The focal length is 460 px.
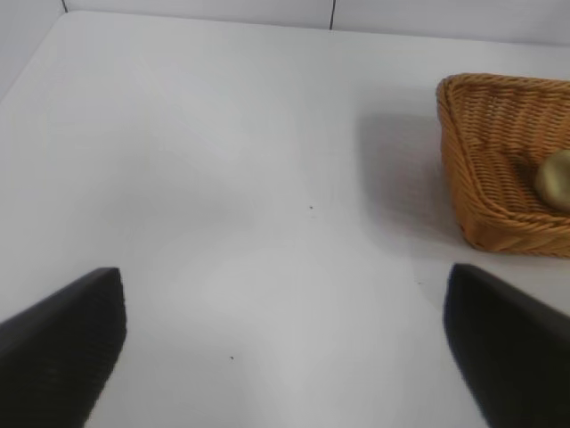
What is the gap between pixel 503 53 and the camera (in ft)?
2.176

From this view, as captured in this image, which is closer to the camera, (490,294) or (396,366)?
(490,294)

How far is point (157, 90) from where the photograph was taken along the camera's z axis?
0.568 meters

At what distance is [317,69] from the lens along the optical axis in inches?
24.20

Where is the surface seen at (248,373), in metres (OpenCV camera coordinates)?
(-0.033, 0.132, 0.357)

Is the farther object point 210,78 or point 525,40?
point 525,40

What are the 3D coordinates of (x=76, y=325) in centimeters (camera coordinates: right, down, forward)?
(-4.5, 2.6, 9.8)

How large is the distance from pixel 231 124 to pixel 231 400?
30.9 centimetres

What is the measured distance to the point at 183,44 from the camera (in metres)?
0.633

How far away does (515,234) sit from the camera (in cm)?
37.9

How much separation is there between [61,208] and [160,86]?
0.203 metres

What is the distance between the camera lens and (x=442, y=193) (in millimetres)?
488

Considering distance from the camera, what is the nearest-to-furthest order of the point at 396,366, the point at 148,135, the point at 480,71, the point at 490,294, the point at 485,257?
the point at 490,294 < the point at 396,366 < the point at 485,257 < the point at 148,135 < the point at 480,71

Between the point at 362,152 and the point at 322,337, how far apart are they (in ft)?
0.742

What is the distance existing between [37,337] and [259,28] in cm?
64.6

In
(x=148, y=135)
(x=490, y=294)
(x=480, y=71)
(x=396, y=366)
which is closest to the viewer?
(x=490, y=294)

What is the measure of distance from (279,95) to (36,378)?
52.0 cm

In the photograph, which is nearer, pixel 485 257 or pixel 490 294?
pixel 490 294

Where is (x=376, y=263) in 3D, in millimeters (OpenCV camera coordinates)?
(80, 57, 430)

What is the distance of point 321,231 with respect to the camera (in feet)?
1.474

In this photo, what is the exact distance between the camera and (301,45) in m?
0.648

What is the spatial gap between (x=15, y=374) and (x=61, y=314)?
17 mm

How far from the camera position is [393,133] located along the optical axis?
0.543 m
